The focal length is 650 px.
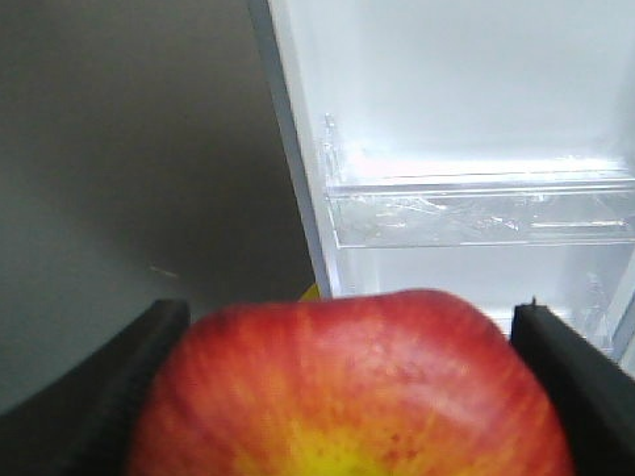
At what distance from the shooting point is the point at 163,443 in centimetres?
9.0

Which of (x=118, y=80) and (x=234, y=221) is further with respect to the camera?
(x=118, y=80)

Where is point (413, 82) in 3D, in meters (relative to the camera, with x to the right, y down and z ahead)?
(0.074, -0.120, 0.490)

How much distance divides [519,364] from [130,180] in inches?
61.28

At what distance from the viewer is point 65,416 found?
8.3cm

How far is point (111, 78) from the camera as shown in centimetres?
181.3

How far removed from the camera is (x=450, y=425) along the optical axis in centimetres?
8.8

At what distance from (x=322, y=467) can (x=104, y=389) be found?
3.0cm

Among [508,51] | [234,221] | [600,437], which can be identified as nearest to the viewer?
[600,437]

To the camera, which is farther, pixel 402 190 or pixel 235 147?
pixel 235 147

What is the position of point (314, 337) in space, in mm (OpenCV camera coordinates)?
(0, 14, 95)

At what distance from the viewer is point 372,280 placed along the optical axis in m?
0.726

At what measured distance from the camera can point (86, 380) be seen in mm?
92

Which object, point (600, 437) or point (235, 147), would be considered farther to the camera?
point (235, 147)

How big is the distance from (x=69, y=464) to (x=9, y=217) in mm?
1630

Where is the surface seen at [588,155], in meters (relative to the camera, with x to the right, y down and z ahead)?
(0.233, -0.071, 0.546)

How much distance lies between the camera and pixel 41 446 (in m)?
0.076

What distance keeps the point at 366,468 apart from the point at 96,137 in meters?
1.711

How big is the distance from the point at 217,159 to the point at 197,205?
143 millimetres

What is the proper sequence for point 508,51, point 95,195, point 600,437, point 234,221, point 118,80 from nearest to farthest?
point 600,437, point 508,51, point 234,221, point 95,195, point 118,80

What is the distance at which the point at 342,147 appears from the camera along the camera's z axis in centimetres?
53.4

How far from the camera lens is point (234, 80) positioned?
1.747 meters

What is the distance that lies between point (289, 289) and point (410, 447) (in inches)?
49.50
